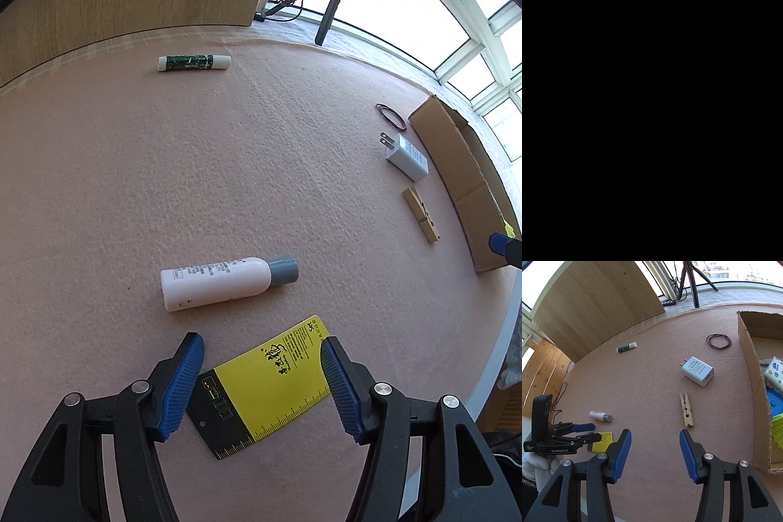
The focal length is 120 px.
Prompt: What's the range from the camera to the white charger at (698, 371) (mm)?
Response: ~192mm.

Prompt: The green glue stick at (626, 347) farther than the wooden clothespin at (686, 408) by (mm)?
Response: ~162mm.

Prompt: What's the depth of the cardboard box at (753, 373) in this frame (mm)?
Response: ~141mm.

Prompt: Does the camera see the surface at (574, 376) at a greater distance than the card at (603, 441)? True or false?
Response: True.

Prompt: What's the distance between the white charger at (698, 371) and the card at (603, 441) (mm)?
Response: ~244mm.

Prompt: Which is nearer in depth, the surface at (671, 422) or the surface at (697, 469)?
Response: The surface at (697, 469).

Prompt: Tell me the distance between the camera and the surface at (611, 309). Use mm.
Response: ~379mm.

